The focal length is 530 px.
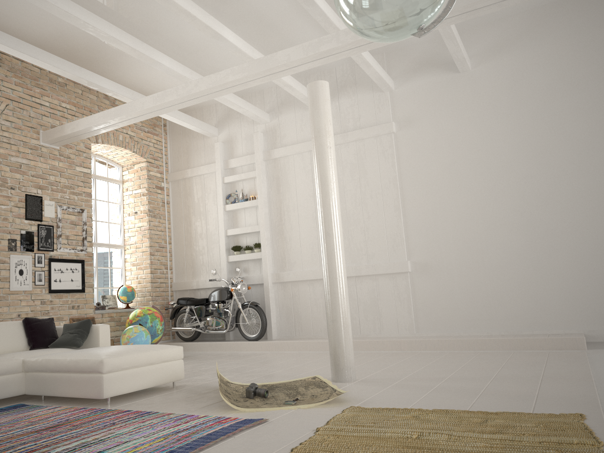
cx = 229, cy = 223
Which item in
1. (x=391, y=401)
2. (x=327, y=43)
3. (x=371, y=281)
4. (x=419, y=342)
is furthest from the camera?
(x=371, y=281)

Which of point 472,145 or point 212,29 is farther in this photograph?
point 472,145

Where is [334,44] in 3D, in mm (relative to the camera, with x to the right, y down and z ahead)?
(1133, -1941, 5694)

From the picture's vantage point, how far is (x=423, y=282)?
26.3 feet

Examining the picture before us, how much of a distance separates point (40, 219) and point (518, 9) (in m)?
7.69

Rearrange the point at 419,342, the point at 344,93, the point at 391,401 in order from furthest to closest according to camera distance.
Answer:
the point at 344,93, the point at 419,342, the point at 391,401

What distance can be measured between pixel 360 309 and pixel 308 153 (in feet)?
9.23

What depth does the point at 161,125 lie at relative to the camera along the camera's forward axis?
35.8 feet

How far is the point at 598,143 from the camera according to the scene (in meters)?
6.99

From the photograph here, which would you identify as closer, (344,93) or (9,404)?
(9,404)

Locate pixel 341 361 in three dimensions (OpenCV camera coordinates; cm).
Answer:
(109, 135, 514)

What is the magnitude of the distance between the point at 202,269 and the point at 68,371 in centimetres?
555

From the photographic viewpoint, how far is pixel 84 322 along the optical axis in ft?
19.7

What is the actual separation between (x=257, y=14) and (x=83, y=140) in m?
3.66

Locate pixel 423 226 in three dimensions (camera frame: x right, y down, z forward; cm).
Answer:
(299, 5, 810)

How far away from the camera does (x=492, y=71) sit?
779cm

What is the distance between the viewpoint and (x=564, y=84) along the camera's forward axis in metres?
7.27

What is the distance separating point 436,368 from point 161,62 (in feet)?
16.8

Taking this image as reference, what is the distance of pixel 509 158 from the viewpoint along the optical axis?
7.55 meters

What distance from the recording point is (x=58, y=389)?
4818mm

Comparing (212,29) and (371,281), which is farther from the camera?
(371,281)

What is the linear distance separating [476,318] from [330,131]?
157 inches

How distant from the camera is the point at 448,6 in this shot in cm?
226
